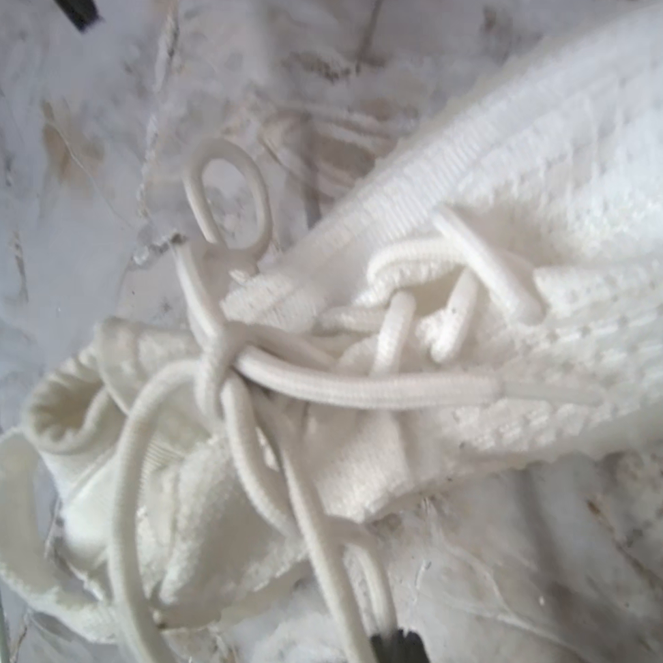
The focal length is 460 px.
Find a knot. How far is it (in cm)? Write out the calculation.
Position in the image: (232, 335)
Edge pixels: (201, 411), (236, 322)
Span in the image = √((236 − 201)² + (411 − 322)²) = 96 px
True span ≈ 1.6 cm
Depth = focal length × true span / span in the image = 460 × 1.6 / 96 = 7.7 cm
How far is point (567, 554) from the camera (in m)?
0.122
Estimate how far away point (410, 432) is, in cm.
9.3
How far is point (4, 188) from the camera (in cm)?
23.2
